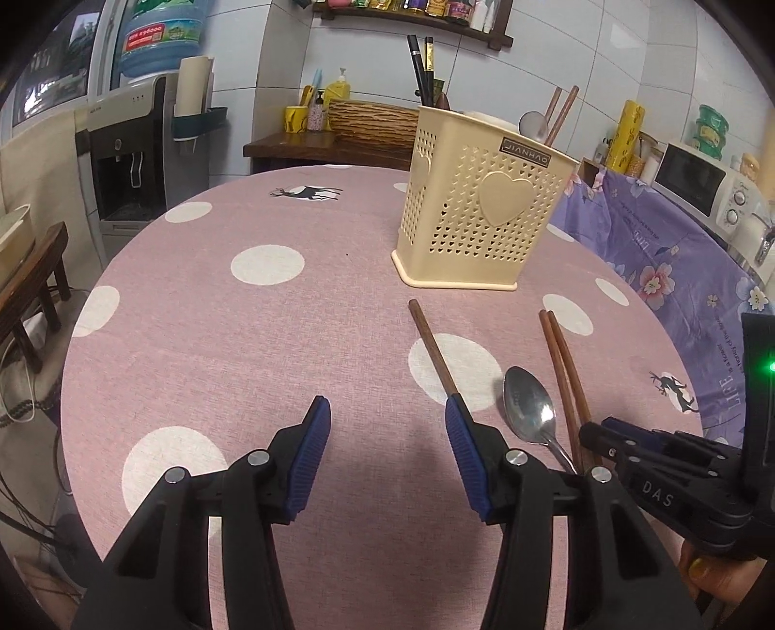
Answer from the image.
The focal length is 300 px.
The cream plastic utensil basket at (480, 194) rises 14.6 centimeters from the table.
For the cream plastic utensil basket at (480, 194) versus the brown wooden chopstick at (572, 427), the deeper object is the cream plastic utensil basket.
